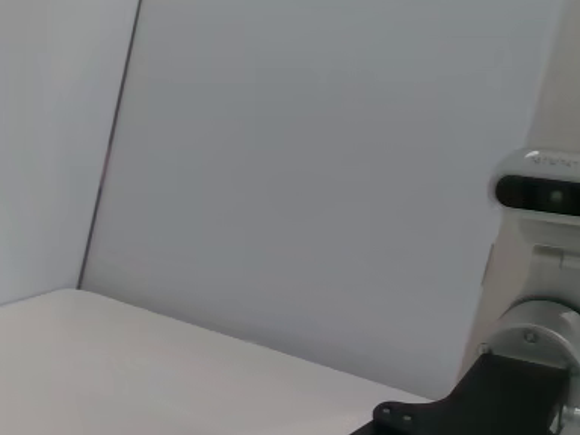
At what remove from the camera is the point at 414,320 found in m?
0.87

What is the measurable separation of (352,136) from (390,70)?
68mm

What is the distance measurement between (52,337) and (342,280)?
26.6 centimetres

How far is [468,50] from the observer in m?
0.82

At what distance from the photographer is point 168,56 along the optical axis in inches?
33.97

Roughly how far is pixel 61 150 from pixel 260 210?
0.18m

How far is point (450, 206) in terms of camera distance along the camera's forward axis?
845 millimetres

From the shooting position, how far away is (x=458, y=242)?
0.85 m

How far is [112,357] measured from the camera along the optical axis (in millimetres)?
760

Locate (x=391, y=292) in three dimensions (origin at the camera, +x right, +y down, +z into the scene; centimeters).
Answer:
(9.6, 7.1, 86.5)

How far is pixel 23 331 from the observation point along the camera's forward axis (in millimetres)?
770

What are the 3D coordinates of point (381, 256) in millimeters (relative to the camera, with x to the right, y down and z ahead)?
(85, 36, 855)

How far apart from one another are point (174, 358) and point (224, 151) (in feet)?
0.64

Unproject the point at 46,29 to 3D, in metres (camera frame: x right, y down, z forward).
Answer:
(-0.192, -0.149, 0.744)

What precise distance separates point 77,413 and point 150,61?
365 mm

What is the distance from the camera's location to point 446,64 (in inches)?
32.45

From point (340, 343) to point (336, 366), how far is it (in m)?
0.02

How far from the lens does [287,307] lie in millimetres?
881
